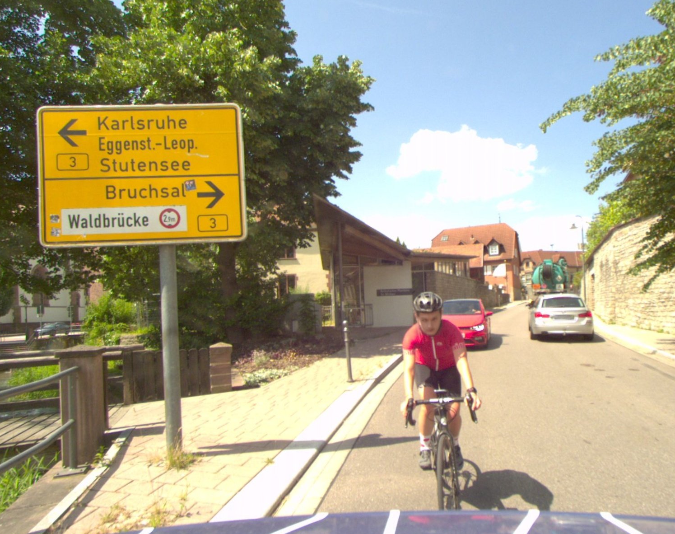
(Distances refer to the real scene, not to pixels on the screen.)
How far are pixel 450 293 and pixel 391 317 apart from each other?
24.0ft

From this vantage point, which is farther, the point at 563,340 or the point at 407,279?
the point at 407,279

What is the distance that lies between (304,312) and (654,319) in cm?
1158

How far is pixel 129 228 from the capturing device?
3906mm

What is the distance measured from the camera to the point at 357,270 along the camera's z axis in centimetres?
2306

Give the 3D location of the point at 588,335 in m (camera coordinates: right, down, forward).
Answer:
(6.95, 1.88, 10.38)

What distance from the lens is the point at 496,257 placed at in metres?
54.2

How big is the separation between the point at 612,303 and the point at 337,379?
13.4 meters

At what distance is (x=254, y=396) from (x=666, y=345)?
10.6 meters

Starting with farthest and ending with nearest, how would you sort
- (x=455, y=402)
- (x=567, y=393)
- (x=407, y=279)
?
(x=407, y=279), (x=567, y=393), (x=455, y=402)

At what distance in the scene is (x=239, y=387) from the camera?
7.64 meters

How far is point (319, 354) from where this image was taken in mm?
11135

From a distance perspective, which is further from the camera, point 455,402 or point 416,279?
point 416,279

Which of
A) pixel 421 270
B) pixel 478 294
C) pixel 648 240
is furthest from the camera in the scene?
pixel 478 294

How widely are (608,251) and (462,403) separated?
18.3 m

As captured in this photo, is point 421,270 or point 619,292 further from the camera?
point 421,270

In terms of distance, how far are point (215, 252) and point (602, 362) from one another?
355 inches

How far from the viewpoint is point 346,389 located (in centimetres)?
708

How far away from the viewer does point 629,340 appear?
1132cm

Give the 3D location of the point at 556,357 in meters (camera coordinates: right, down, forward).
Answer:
(5.55, 2.27, 9.57)

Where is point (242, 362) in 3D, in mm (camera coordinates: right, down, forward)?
(-2232, 2332, 10211)

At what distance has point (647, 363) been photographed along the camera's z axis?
8276mm

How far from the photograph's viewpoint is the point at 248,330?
1400cm
